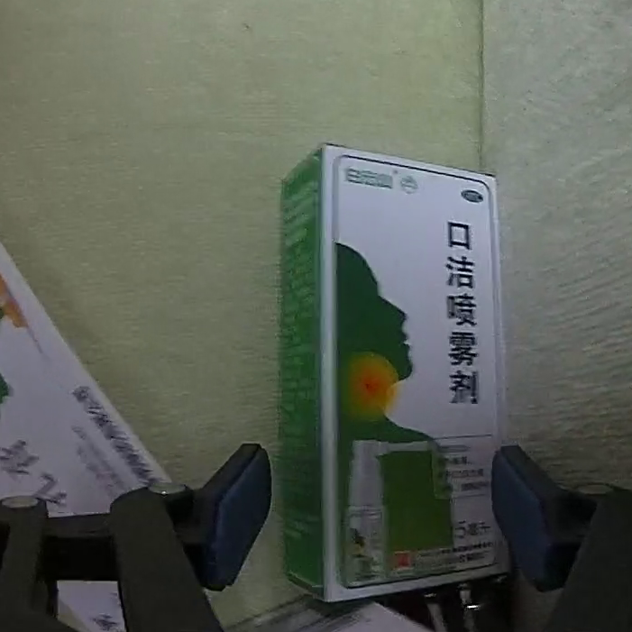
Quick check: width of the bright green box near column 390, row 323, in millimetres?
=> ~62 mm
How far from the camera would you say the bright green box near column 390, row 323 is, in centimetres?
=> ~18.0 cm
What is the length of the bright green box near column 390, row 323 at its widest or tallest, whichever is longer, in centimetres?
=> ~11.8 cm
